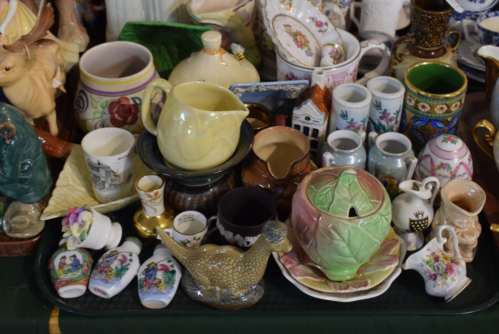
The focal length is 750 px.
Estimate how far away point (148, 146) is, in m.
1.003
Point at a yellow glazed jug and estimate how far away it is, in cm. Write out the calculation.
Pixel: (195, 123)
Endpoints: (142, 100), (238, 141)
Size in pixels = √((238 - 142)² + (141 - 100)²) = 104 px
Actual size ≈ 13.4 cm
Depth = focal length · actual size / size in pixels = 750 · 13.4 / 104 = 96.6 cm
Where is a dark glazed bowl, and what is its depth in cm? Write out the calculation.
Pixel: (192, 176)
Endpoints: (142, 161), (247, 154)
Size in pixels = √((247 - 142)² + (161 - 154)²) = 105 px
Actual size ≈ 13.9 cm
Depth = focal length · actual size / size in pixels = 750 · 13.9 / 105 = 99.3 cm
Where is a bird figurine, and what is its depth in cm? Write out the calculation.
Pixel: (228, 268)
Endpoints: (180, 281), (290, 250)
Size in pixels = √((290 - 180)² + (281 - 250)²) = 114 px
Actual size ≈ 14.1 cm
Depth = focal length · actual size / size in pixels = 750 · 14.1 / 114 = 92.8 cm
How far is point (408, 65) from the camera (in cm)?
115.1
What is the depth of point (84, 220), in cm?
95.7
